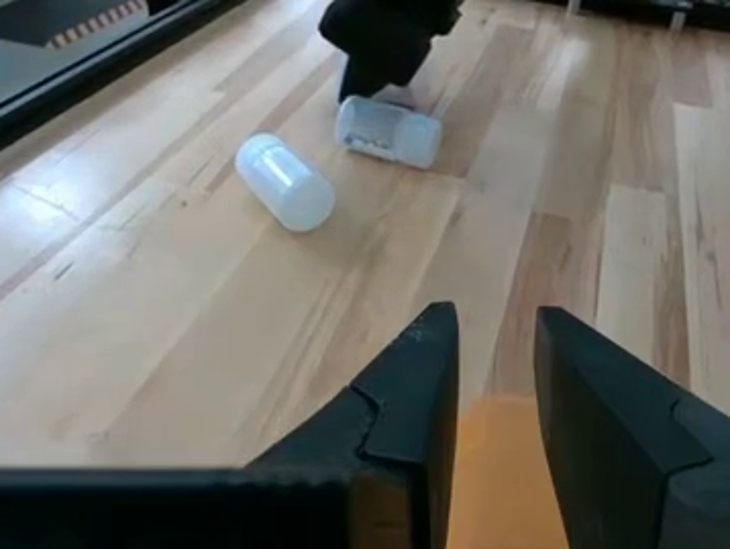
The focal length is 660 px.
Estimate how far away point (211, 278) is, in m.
0.33
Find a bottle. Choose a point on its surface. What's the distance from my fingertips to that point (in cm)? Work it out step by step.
Where the fingertips would meet: pixel (504, 341), depth ≈ 11.0 cm
Bottle: pixel (286, 182), depth ≈ 35.7 cm
Forward = object depth - fingertip depth = 35.7 - 11.0 = 24.7 cm
Right of the fingertips ≈ -9.5 cm
Down from the fingertips ≈ -4.2 cm
Total distance = √(forward² + right² + down²) = √(24.7² + (-9.5)² + (-4.2)²) = 26.8 cm
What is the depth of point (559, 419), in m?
0.09
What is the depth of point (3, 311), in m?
0.30
